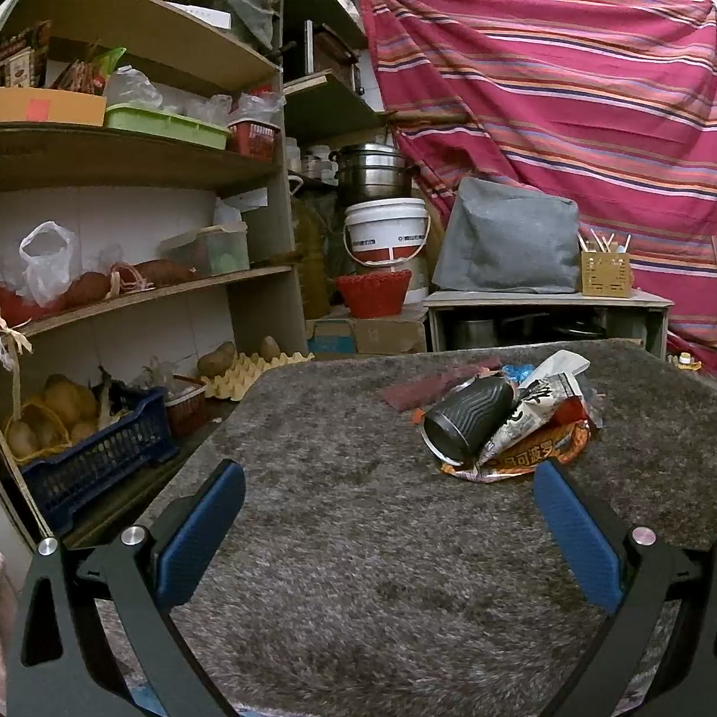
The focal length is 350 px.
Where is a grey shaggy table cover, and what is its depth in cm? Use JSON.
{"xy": [373, 588], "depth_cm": 19.9}
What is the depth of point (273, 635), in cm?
16.1
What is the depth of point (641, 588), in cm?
4.6
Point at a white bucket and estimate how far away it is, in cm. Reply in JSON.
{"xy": [388, 230], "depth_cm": 112.8}
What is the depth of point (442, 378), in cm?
52.8
